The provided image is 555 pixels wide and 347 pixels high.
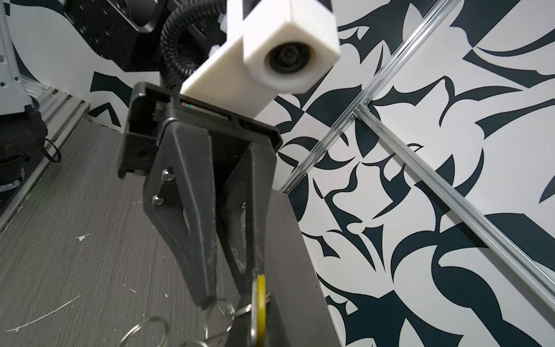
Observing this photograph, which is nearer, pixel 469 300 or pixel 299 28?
pixel 299 28

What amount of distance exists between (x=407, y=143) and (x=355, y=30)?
0.334m

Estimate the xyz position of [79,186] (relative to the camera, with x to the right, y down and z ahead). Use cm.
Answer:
(-40.7, 2.6, 43.8)

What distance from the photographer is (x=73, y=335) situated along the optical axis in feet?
0.974

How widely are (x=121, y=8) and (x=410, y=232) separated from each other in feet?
2.206

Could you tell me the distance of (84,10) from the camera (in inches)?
7.35

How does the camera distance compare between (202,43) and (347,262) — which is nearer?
(202,43)

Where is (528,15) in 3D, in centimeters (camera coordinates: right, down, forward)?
(53.5, -31.7, 55.3)

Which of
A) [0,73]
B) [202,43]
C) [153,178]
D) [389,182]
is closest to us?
[153,178]

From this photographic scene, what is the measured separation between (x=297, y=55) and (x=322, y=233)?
29.74 inches

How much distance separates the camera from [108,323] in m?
0.330

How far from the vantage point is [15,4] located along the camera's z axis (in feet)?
1.468

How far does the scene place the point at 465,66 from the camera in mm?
619

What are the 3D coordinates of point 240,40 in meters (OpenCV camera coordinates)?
(-0.017, -0.056, 0.103)

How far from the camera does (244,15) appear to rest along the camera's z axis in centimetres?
10.0

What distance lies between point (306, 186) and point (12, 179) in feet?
2.653

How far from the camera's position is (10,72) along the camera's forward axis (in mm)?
276

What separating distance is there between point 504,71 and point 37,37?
1.057 metres

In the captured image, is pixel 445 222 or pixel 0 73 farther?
pixel 445 222

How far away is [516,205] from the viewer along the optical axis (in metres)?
0.475

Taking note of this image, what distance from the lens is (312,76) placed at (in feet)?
0.344

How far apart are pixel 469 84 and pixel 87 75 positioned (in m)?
0.958

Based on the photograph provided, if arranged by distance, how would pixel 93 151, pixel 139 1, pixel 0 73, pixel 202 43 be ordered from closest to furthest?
pixel 202 43 → pixel 139 1 → pixel 0 73 → pixel 93 151
